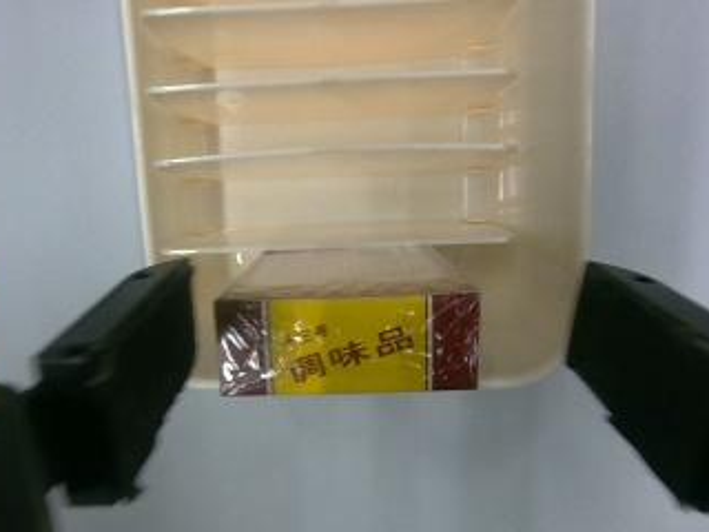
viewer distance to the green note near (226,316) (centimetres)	No green note in view
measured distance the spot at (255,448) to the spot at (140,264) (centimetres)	10.9
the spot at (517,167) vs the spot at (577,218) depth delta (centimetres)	2.9
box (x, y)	(348,340)
